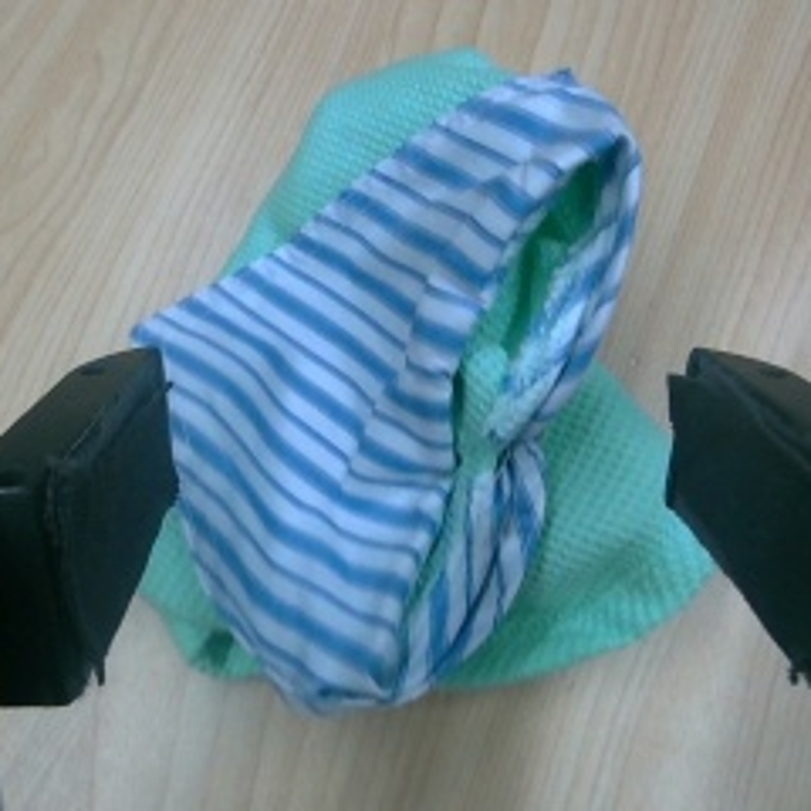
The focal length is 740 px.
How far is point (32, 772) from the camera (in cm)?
17.7
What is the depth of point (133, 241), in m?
0.221
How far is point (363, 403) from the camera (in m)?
0.172
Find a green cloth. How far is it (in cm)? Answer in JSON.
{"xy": [620, 566], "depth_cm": 15.4}
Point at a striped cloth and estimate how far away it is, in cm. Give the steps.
Position in the image: (366, 511)
Edge pixels: (196, 568), (619, 276)
Size in the image = sqrt((619 - 196)**2 + (568 - 276)**2) = 514 px
Physical size ~ 10.3 cm
Depth = focal length * physical size / size in the image = 740 * 10.3 / 514 = 14.8 cm
